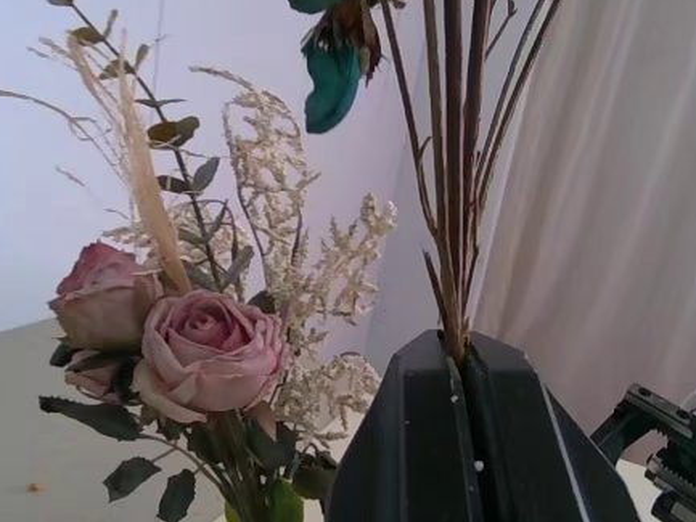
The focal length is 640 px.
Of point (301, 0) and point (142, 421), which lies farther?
point (142, 421)

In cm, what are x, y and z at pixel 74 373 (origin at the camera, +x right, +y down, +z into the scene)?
(-9.2, 3.8, 21.6)

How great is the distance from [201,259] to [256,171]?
0.04 meters

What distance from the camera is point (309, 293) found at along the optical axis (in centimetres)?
22.9

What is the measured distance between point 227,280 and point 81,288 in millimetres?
46

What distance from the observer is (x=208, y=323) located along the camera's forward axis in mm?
200

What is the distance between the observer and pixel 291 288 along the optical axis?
227mm

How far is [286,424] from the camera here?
0.23 m

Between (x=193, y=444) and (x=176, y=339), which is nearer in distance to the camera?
(x=176, y=339)

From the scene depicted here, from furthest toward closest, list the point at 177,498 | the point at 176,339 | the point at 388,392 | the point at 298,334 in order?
1. the point at 177,498
2. the point at 298,334
3. the point at 176,339
4. the point at 388,392

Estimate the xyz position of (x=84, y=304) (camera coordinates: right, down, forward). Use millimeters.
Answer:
(-84, 14, 206)

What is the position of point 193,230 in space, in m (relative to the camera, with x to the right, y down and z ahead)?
(-0.054, -0.010, 0.229)

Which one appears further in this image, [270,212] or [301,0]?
[270,212]

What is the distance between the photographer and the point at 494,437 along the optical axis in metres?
0.07

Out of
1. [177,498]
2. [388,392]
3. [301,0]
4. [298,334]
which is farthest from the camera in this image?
[177,498]

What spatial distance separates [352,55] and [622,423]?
206 mm

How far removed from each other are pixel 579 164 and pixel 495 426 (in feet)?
5.30

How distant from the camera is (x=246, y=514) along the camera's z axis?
0.24 metres

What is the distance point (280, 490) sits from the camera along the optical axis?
241 mm

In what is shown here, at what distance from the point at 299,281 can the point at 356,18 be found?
0.361 ft

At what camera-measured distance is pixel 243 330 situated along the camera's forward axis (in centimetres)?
20.1

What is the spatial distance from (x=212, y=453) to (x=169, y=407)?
1.62 inches

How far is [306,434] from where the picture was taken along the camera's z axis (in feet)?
0.76
